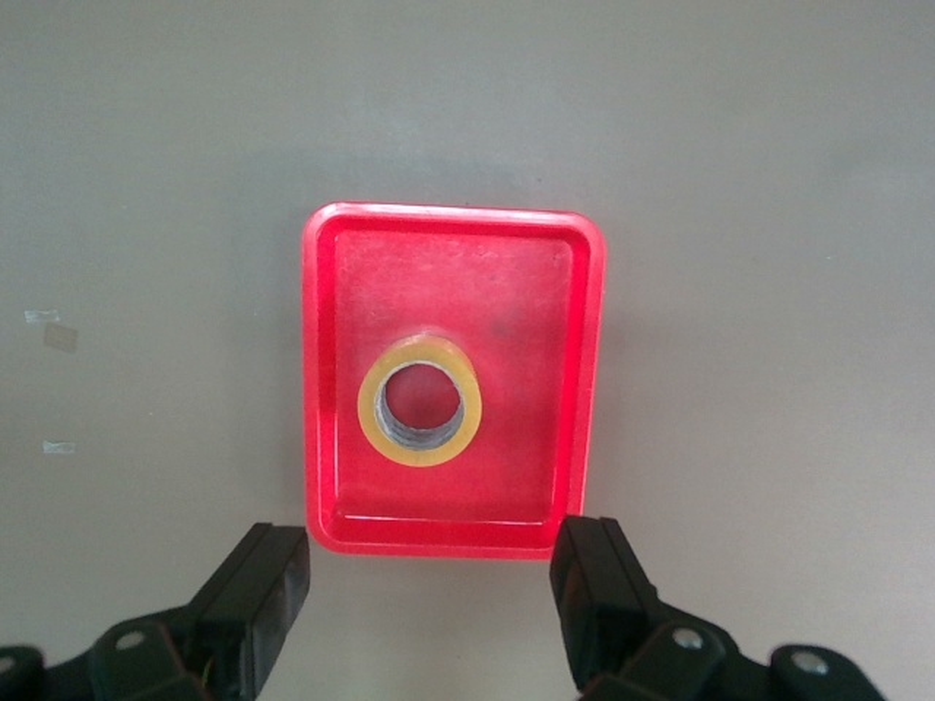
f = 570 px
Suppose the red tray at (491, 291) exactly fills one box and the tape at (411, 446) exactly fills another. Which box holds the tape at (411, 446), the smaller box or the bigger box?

the smaller box

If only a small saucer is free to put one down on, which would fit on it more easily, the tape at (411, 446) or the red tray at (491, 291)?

the tape

